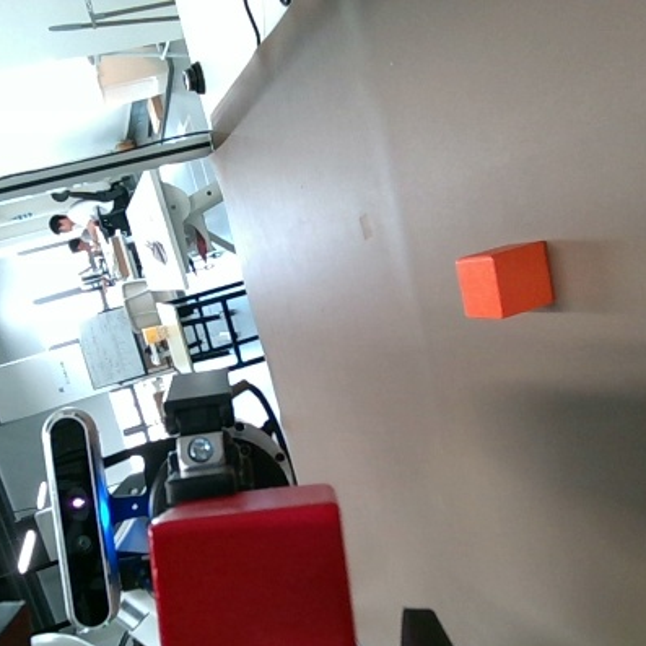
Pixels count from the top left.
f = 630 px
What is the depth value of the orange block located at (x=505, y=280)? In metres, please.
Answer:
Around 0.474 m
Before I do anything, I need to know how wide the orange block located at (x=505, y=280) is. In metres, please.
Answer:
Around 0.066 m
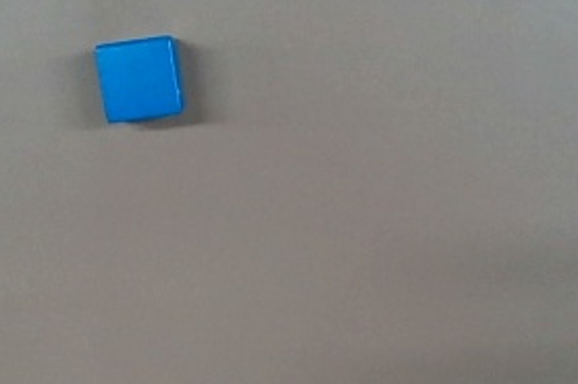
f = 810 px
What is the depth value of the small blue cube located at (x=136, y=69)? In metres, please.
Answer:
Around 0.514 m
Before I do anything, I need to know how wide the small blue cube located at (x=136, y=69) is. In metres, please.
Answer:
Around 0.051 m
